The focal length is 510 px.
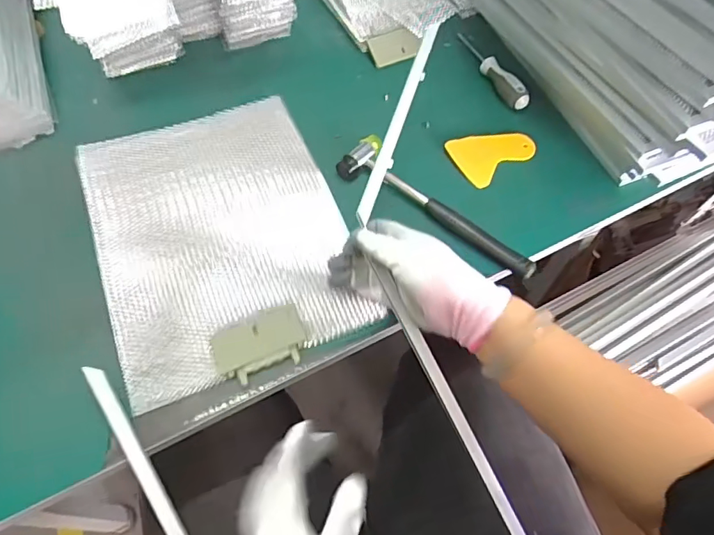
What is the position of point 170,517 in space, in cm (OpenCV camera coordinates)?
(-15.7, 21.1, 43.2)

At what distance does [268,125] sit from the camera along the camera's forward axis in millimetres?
632

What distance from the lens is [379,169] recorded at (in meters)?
0.489

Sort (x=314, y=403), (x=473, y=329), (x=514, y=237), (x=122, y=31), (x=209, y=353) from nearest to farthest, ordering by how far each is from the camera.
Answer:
1. (x=473, y=329)
2. (x=209, y=353)
3. (x=122, y=31)
4. (x=514, y=237)
5. (x=314, y=403)

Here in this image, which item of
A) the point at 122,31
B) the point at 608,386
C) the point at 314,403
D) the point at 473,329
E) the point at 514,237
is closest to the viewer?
the point at 608,386

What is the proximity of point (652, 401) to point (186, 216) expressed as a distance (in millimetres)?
466

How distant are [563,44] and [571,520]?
510 mm

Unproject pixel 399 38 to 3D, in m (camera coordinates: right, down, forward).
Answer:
(0.057, -0.308, 0.687)

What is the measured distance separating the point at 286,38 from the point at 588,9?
1.294ft

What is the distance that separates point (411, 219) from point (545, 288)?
0.775m

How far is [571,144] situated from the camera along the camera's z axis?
622mm

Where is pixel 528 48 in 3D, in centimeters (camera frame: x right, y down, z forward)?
(20.9, -26.7, 62.3)

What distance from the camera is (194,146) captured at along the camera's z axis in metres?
0.609

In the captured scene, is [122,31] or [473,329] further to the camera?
[122,31]

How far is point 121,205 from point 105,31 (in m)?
0.183

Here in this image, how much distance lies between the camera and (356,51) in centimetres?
69.7

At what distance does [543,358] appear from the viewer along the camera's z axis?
0.390m

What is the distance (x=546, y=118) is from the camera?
63.3cm

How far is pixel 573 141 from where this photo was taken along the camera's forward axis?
623 mm

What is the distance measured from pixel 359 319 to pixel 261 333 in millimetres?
96

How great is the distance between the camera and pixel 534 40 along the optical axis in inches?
23.73

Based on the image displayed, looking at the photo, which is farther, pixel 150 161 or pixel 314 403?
pixel 314 403
